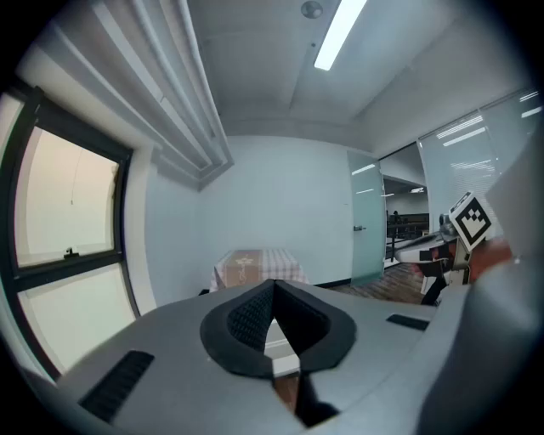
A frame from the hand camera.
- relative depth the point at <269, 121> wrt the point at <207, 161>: 29 centimeters.
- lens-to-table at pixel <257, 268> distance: 111 centimeters.
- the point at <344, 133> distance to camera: 201 centimeters.
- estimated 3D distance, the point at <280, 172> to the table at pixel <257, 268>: 137 centimeters.
